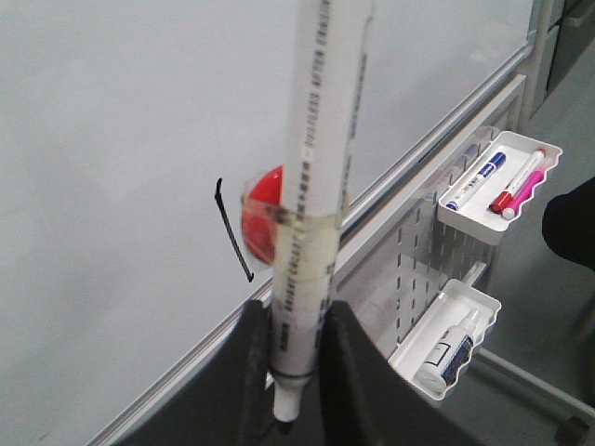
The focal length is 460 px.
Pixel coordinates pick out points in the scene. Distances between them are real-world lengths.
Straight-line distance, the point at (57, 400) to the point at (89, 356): 0.025 metres.
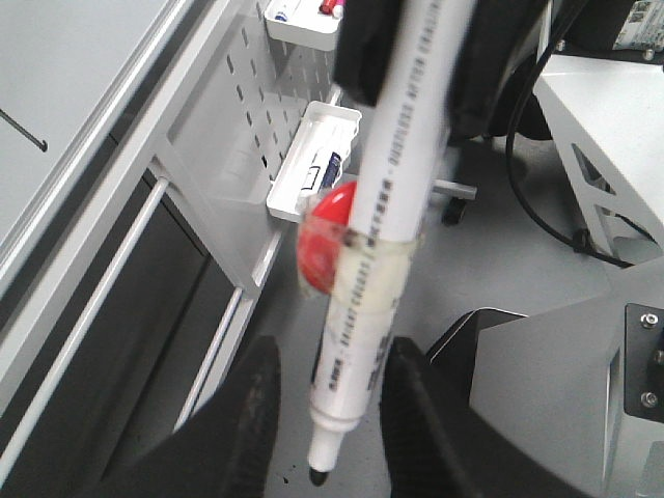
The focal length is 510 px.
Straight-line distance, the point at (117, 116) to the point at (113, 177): 0.046 metres.
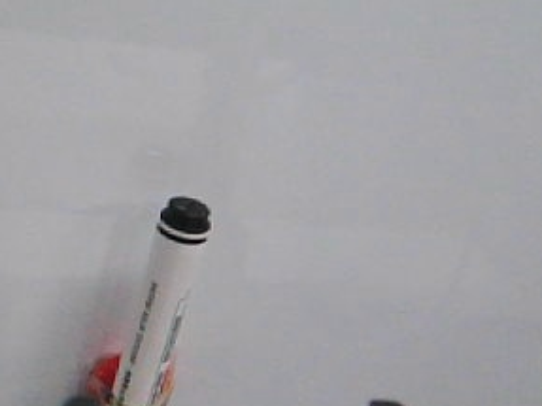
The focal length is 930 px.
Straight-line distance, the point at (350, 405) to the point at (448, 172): 0.098 metres.
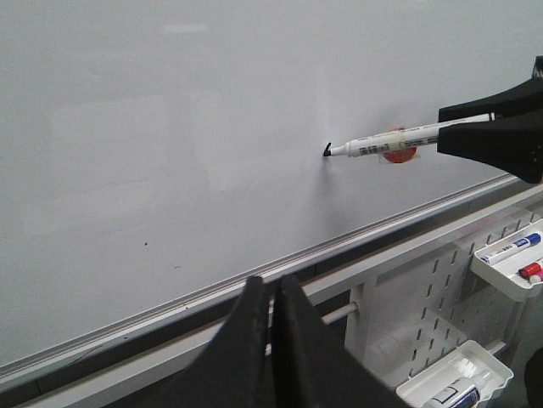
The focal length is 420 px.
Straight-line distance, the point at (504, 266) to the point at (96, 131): 0.580 metres.
